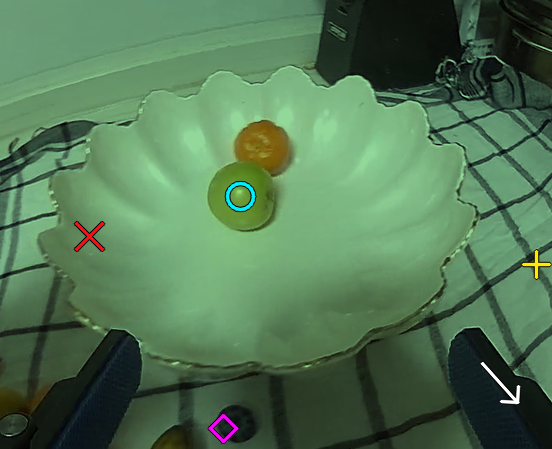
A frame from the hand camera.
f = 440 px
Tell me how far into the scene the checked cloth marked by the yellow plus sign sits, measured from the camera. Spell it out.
Eleven inches.

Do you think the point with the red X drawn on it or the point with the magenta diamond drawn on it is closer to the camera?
The point with the magenta diamond drawn on it.

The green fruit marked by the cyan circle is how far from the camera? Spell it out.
Twelve inches.

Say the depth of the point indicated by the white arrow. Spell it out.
Three inches.

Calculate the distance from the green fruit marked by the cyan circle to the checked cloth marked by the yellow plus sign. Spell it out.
Nine inches.

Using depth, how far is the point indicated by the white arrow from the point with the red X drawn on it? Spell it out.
Eleven inches.

